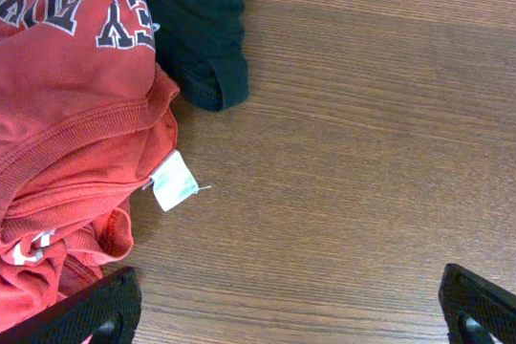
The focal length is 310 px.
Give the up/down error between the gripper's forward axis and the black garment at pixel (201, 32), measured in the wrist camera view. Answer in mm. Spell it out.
up: sixty-four millimetres
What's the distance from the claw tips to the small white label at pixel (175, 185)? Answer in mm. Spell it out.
one hundred seventy-three millimetres
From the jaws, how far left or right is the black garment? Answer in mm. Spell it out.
left: sixty-nine millimetres
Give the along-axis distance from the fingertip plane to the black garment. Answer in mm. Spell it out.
one hundred eighty-seven millimetres
